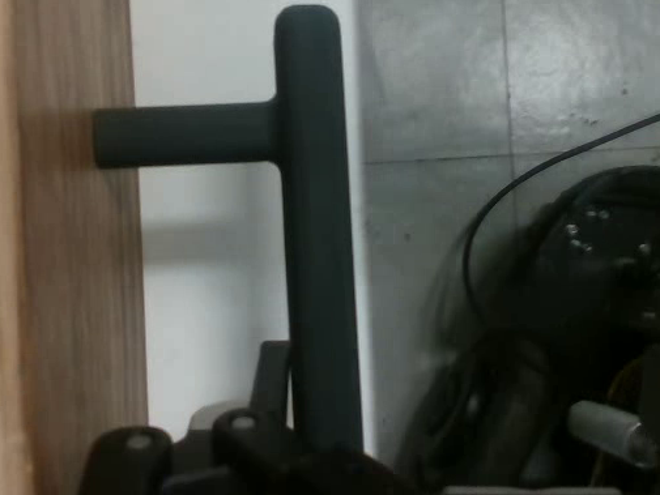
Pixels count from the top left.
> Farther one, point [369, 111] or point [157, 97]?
point [369, 111]
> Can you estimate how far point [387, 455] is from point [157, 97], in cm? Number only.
72.4
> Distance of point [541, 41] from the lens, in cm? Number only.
93.9
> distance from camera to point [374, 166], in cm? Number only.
92.7
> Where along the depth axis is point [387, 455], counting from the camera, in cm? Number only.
92.1
